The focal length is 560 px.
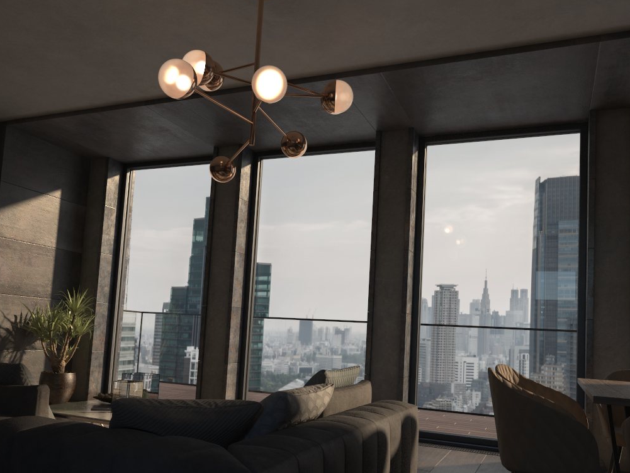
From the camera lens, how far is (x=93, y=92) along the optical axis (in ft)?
17.3

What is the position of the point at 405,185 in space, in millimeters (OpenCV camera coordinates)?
(874, -490, 5468)

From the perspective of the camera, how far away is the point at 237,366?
237 inches

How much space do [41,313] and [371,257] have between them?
3.74 m

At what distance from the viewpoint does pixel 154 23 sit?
4.05m

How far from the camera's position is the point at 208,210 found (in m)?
6.65

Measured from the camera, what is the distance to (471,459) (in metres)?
4.44

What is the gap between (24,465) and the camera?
1684mm

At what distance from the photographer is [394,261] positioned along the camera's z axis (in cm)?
537

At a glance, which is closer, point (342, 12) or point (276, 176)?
point (342, 12)

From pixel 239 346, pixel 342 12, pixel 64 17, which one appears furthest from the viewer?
pixel 239 346

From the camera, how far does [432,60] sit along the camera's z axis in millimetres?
4309

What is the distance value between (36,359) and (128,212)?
2.09 metres

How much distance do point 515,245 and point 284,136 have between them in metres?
2.52

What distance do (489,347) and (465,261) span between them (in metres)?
0.84

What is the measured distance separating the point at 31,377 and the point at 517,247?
429 centimetres

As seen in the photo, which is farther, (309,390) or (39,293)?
(39,293)

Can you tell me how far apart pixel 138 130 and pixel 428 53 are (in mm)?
3254

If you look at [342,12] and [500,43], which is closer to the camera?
[342,12]

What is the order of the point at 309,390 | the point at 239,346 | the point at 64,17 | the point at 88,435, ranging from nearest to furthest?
the point at 88,435, the point at 309,390, the point at 64,17, the point at 239,346

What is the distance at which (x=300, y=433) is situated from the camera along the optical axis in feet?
6.26

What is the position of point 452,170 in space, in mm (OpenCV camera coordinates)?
(1364, -648, 5588)

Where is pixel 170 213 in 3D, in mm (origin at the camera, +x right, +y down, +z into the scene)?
(-1766, -273, 6861)
